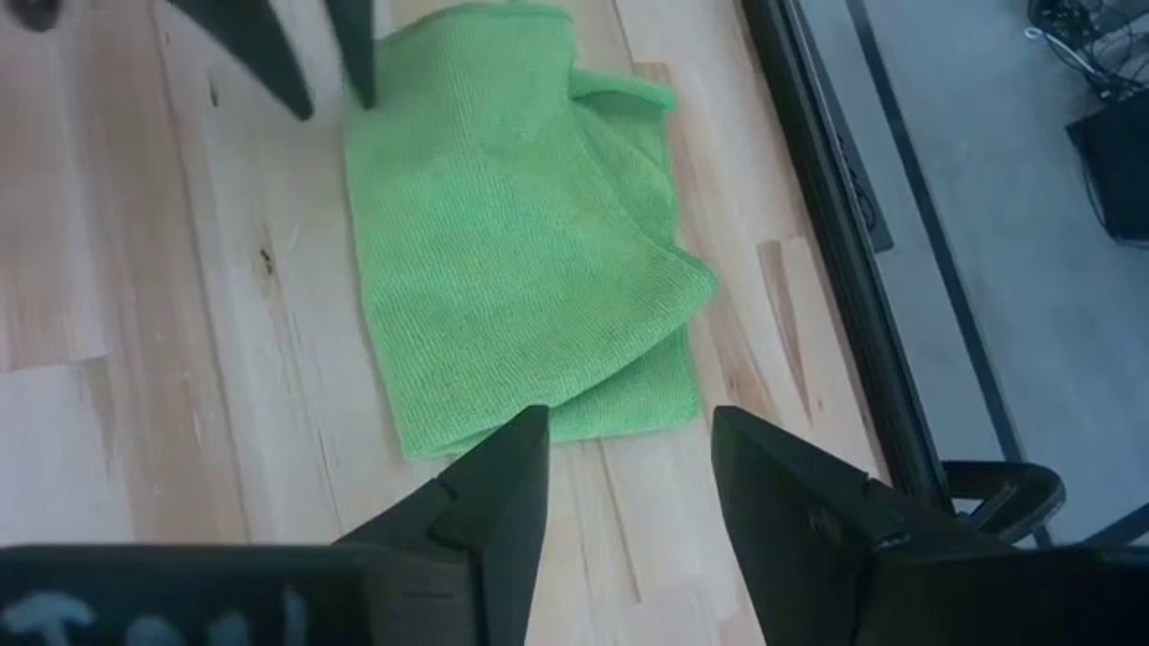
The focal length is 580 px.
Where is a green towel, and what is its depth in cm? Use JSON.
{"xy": [535, 289], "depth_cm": 26.5}
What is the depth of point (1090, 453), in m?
1.730
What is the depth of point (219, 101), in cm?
24.5
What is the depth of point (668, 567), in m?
0.275
